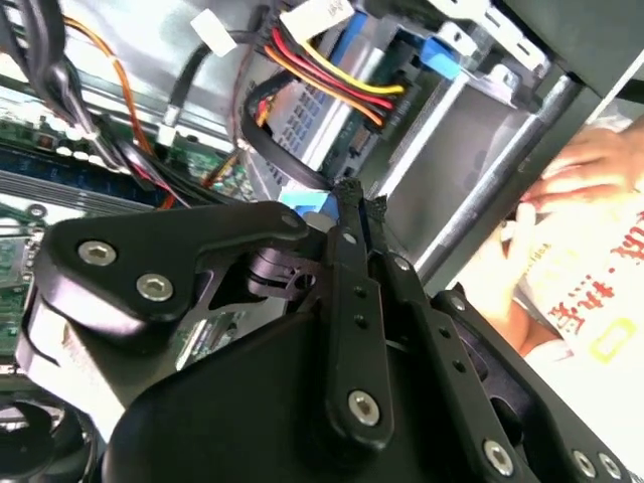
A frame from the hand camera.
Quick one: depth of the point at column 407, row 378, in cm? About 8.3 cm from the camera.
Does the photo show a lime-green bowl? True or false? False
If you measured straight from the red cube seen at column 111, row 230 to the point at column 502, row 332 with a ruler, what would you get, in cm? I don't see a red cube.
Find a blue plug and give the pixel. column 302, row 199
